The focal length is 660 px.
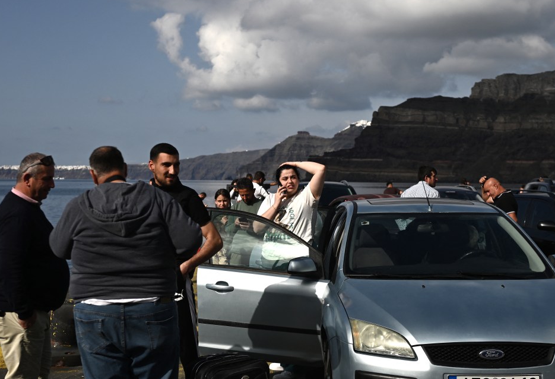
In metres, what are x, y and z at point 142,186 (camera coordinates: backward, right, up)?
(-3.04, -0.62, 0.01)

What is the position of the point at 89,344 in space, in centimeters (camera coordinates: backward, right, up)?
(-301, -85, -70)

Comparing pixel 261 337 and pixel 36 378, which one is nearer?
pixel 36 378

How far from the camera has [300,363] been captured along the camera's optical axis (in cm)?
490

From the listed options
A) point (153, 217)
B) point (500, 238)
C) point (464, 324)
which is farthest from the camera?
point (500, 238)

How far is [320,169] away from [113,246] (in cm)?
357

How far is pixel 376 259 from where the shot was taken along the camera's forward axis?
4.66 metres

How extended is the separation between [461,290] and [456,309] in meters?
0.28

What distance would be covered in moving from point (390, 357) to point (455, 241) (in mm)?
1407

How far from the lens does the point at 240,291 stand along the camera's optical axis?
4928mm

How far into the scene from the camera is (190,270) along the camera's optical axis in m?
4.06

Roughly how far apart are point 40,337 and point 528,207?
31.2 feet

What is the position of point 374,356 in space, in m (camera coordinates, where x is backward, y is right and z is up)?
(-3.71, 0.55, -0.93)

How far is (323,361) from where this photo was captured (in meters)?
4.82

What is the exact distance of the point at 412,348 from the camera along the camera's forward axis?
3.62 metres

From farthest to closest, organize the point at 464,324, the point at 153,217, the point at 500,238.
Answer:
the point at 500,238, the point at 464,324, the point at 153,217

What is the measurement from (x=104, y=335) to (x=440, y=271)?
2.38 m

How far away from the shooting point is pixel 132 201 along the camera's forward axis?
2.99 metres

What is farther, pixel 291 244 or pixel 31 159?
pixel 291 244

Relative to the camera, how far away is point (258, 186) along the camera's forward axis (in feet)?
43.2

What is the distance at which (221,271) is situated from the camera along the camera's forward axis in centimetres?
503

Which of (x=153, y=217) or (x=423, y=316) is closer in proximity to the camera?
(x=153, y=217)

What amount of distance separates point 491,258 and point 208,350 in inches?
86.5
